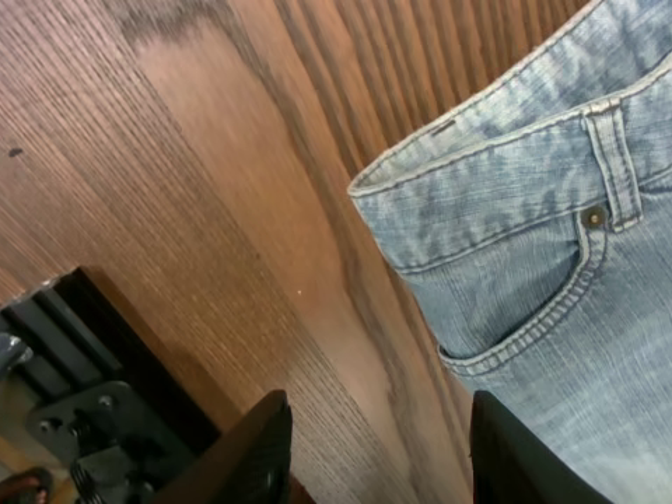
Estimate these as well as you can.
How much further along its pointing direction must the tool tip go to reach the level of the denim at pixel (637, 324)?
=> Estimated 10.8 cm.
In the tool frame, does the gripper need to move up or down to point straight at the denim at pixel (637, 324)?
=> The gripper should go down.
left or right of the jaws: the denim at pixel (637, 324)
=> Right, that's it.
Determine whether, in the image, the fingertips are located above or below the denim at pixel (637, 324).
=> The fingertips appear below the denim at pixel (637, 324) in the image.
